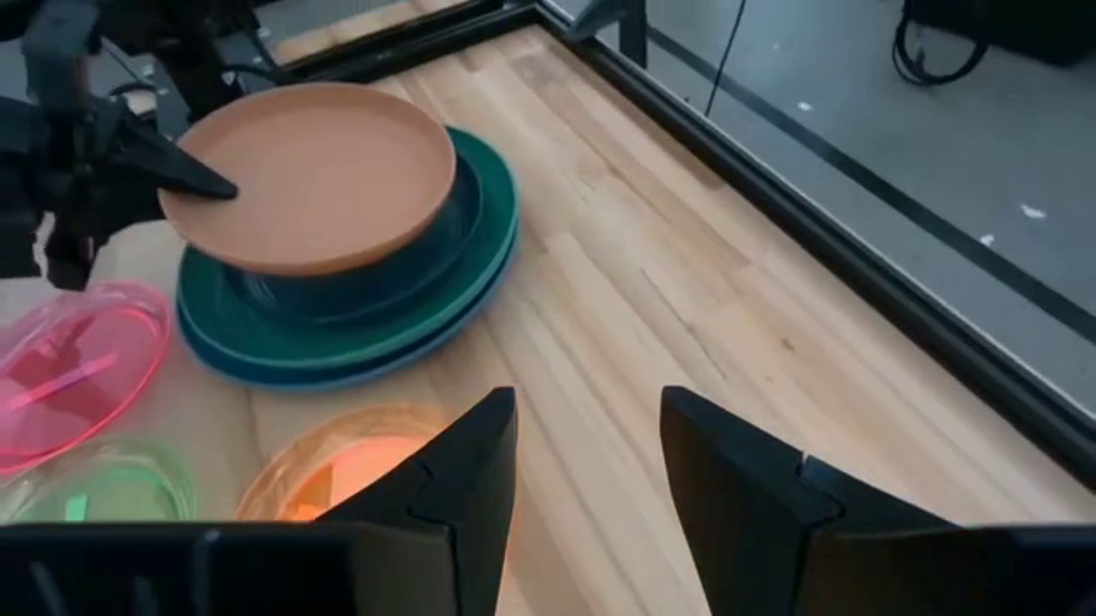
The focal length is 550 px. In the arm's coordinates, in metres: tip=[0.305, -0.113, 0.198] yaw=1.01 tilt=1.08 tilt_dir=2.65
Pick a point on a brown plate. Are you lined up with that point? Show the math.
Brown plate: at (336, 156)
Spot straight below the gripper: below the picture
Offset right in the picture ≈ -0.184 m
Offset up in the picture ≈ 0.297 m
Picture right, in the arm's axes = (cos(yaw), sin(yaw)) = (cos(1.01), sin(1.01)) = (0.532, 0.847)
Picture up, in the arm's axes = (-sin(yaw), cos(yaw)) = (-0.847, 0.532)
Move = offset right × picture right + offset up × picture up = -0.184 × (0.532, 0.847) + 0.297 × (-0.847, 0.532) = (-0.349, 0.002) m
Target = tip + move = (0.305, -0.113) + (-0.349, 0.002) = (-0.044, -0.111) m
Distance to move = √((-0.349)² + 0.002²) = 0.349 m
Lined up (within 0.02 m)? 0.349 ≥ 0.02, so no
